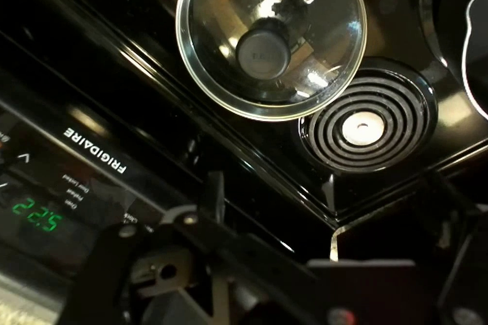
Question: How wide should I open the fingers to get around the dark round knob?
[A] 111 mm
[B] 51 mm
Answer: B

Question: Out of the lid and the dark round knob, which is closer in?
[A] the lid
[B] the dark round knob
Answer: B

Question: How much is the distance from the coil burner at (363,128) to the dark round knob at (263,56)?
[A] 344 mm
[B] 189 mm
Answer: B

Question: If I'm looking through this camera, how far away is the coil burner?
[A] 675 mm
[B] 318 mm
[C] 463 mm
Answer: C

